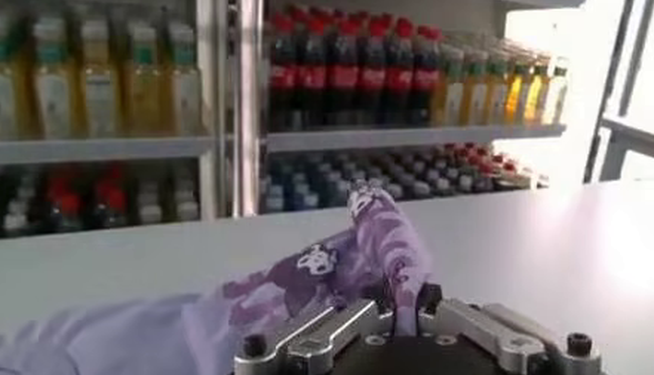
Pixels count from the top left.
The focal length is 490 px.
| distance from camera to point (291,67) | 1006 mm |
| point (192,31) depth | 934 mm |
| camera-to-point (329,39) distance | 1052 mm |
